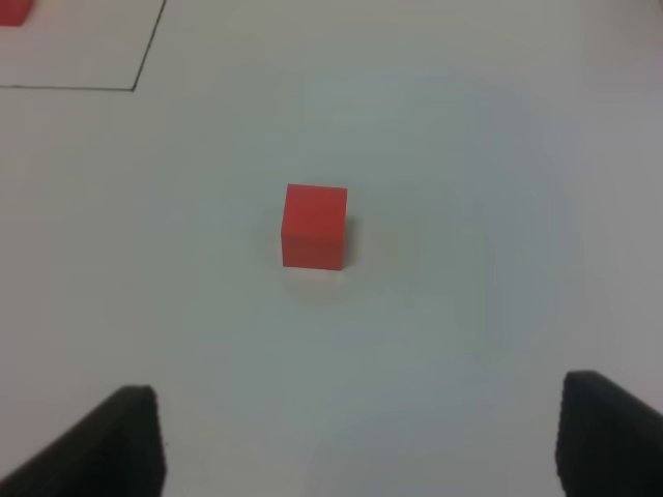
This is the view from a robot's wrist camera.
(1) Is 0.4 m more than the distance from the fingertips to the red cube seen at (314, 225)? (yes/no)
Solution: Yes
